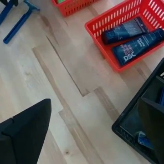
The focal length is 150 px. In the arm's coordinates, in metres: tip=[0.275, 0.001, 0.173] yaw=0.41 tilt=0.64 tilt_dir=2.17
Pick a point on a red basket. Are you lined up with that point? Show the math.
Red basket: pixel (138, 31)
Going straight down, the gripper lands at: (102, 116)
Gap right in the image ≈ 0.081 m
Gap up in the image ≈ 0.174 m
Image right, in the arm's axes = (cos(yaw), sin(yaw)) = (cos(0.41), sin(0.41)) = (0.917, 0.399)
Image up, in the arm's axes = (-sin(yaw), cos(yaw)) = (-0.399, 0.917)
Move = gap right × image right + gap up × image up = 0.081 × (0.917, 0.399) + 0.174 × (-0.399, 0.917) = (0.005, 0.192) m
New position = tip + move = (0.275, 0.001) + (0.005, 0.192) = (0.280, 0.193) m
Distance to move = √(0.005² + 0.192²) = 0.192 m
Lined up (within 0.02 m)? 0.192 ≥ 0.02, so no
